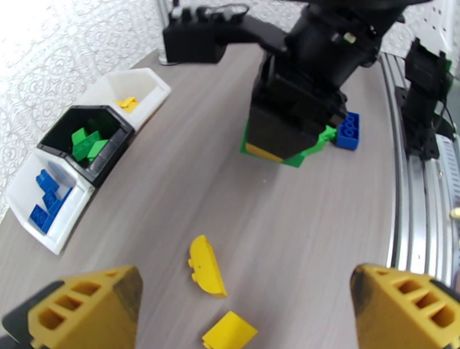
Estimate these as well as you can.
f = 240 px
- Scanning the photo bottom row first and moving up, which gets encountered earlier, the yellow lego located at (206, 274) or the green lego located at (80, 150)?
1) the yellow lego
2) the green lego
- 1
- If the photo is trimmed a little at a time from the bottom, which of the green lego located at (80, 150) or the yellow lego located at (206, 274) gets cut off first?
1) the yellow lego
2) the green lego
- 1
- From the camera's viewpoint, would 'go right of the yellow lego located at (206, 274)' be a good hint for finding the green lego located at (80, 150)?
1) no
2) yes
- 1
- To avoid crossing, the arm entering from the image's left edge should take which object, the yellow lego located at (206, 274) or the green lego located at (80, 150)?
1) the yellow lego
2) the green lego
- 2
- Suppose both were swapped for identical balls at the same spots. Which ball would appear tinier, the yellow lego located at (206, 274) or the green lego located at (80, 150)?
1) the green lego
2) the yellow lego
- 1
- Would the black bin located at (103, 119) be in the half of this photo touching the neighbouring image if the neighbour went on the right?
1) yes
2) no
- 2
